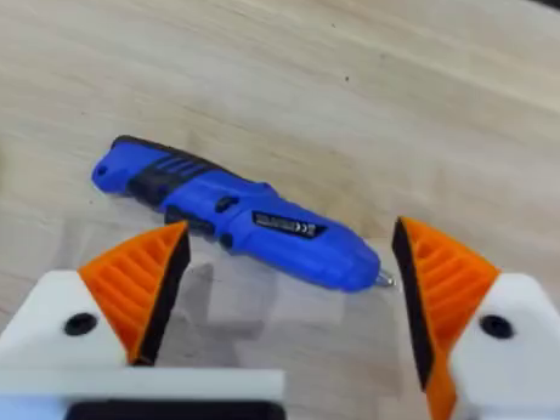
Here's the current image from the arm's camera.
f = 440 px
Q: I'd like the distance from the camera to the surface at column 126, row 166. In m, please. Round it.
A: about 0.29 m
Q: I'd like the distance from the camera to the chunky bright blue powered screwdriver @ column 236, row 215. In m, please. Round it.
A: about 0.29 m
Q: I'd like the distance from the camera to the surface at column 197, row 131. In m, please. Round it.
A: about 0.35 m
